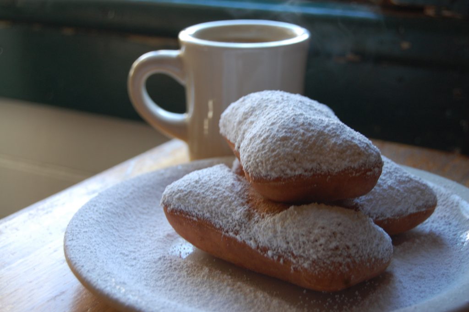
(1) Longest side of the mug rim near x=197, y=27 — how long (cm)? Tell me briefly.
Solution: Looks like 8.1 cm.
(2) Longest side of the sugar-dusted beignet near x=275, y=232 — how long (cm)? Answer in a sentence.
Solution: My estimate is 10.6 cm.
(3) Not the length, the width: how wide is the mug handle near x=143, y=97 (cm)? Tell me briefly.
Solution: Looks like 3.6 cm.
(4) What distance separates the sugar-dusted beignet near x=275, y=232 from the mug rim near x=197, y=27 (cm)? Tell me briefly.
Solution: About 19.6 cm.
(5) Can you estimate how wide the white ceramic mug near x=219, y=76 actually is (cm)? Tell me briefly.
Solution: Something like 8.2 cm.
(6) What's the length of the vector from the stack of beignets near x=303, y=179 to the mug handle near x=143, y=97 (cm)? Tell me briefly.
Solution: About 19.2 cm apart.
(7) How do the stack of beignets near x=303, y=179 and the mug rim near x=197, y=27 compare, which is closer to the camera? Answer in a sentence.
Solution: The stack of beignets is nearer.
